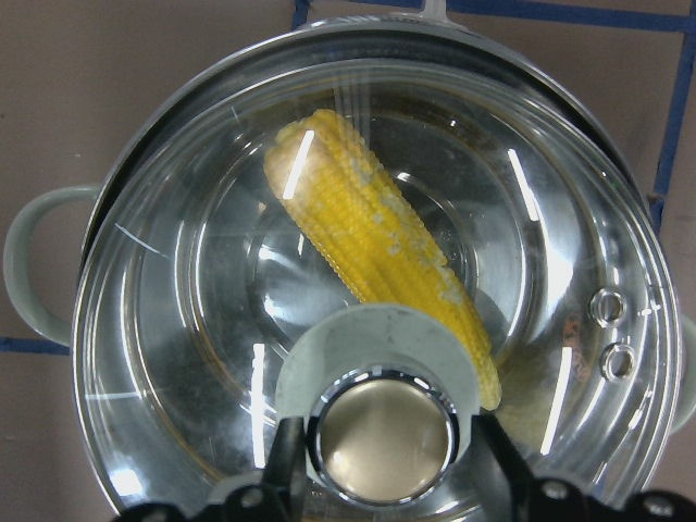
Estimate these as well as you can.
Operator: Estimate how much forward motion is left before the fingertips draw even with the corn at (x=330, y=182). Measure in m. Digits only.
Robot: 0.078
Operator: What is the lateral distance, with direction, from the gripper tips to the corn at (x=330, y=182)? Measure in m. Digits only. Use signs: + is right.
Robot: -0.021
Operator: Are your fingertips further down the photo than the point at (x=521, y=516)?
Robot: no
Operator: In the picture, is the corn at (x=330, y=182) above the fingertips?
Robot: yes
